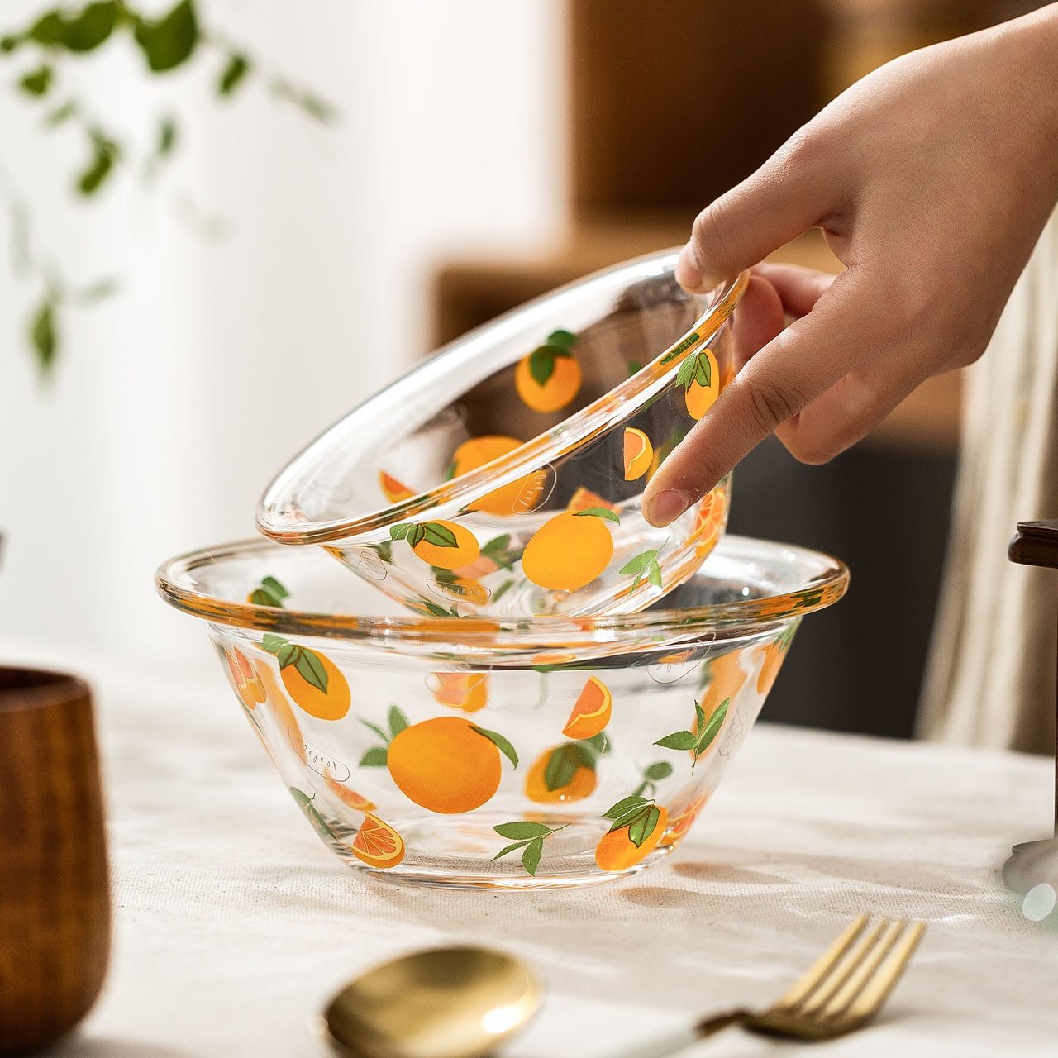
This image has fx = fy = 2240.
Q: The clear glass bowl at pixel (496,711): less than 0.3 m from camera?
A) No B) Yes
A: A
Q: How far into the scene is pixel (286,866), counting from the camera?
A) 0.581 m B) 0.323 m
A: A
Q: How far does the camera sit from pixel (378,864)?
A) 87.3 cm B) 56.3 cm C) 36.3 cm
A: B
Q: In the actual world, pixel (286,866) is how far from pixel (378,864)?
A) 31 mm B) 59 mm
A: A
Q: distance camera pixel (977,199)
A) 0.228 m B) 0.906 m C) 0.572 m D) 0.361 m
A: C
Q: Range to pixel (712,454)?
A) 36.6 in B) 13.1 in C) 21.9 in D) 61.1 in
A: C
